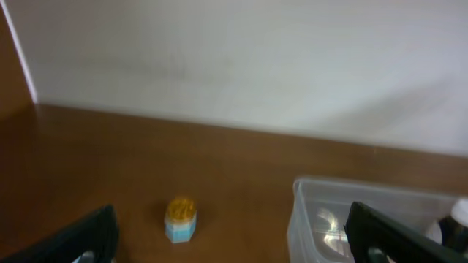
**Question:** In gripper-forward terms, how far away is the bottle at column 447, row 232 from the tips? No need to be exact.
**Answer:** About 15 centimetres along the axis.

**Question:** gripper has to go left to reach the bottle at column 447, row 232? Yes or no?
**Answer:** no

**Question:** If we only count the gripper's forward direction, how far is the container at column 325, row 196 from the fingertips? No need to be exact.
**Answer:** I'd say 20 centimetres.

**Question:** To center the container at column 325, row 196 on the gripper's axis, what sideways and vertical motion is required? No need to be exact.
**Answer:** You'd move 13 centimetres right and 16 centimetres down.

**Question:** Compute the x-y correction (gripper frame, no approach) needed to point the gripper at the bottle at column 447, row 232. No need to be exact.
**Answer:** You'd move 28 centimetres right and 19 centimetres down.

